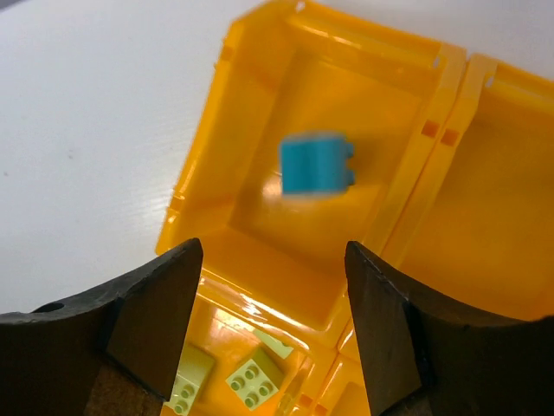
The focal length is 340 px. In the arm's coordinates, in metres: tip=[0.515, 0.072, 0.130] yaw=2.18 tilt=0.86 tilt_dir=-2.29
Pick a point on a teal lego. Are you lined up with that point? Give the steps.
Teal lego: at (315, 165)
Where the gripper would land, going straight down: (316, 224)
Error right in the image ≈ 0.011 m
Error up in the image ≈ 0.039 m
Image right, in the arm's axes = (cos(yaw), sin(yaw)) = (cos(2.18), sin(2.18)) = (-0.572, 0.820)
Image up, in the arm's axes = (-sin(yaw), cos(yaw)) = (-0.820, -0.572)
Move = error right × image right + error up × image up = 0.011 × (-0.572, 0.820) + 0.039 × (-0.820, -0.572) = (-0.038, -0.013) m
Target = tip + move = (0.515, 0.072) + (-0.038, -0.013) = (0.477, 0.059) m
Distance to move = √((-0.038)² + (-0.013)²) = 0.040 m
Lined up (within 0.02 m)? 0.040 ≥ 0.02, so no
